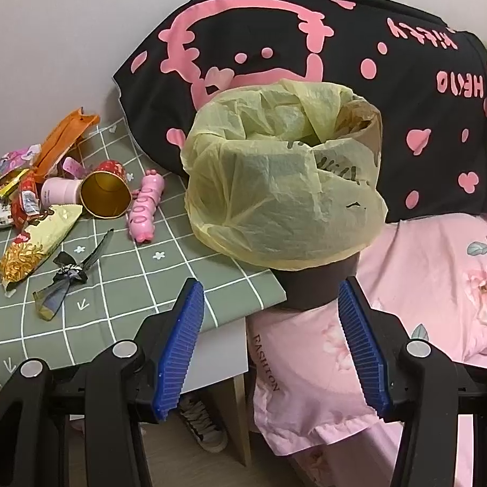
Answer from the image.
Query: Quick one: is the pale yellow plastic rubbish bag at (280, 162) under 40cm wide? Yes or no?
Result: Yes
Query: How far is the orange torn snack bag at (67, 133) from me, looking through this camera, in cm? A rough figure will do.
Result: Approximately 44cm
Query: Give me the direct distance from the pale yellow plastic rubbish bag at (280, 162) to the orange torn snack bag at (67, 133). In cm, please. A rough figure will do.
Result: Approximately 36cm
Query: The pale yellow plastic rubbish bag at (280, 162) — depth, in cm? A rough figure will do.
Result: Approximately 30cm
